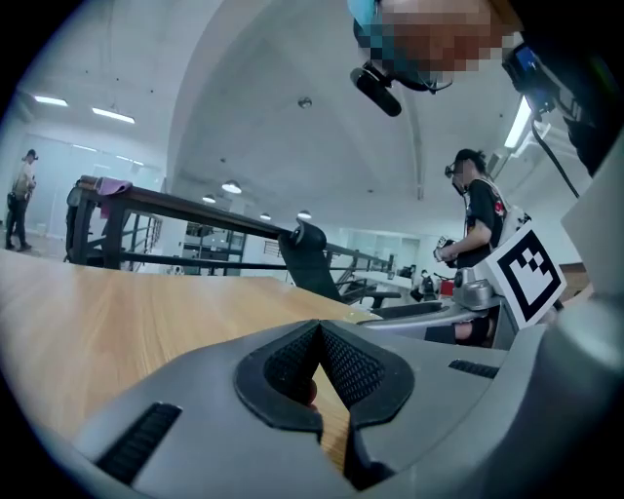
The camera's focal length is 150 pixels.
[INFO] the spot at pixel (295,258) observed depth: 28 in
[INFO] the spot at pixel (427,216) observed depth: 162 in
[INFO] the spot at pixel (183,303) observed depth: 10 in
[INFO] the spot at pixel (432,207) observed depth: 160 in
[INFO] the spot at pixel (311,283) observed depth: 29 in
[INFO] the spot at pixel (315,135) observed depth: 106 in
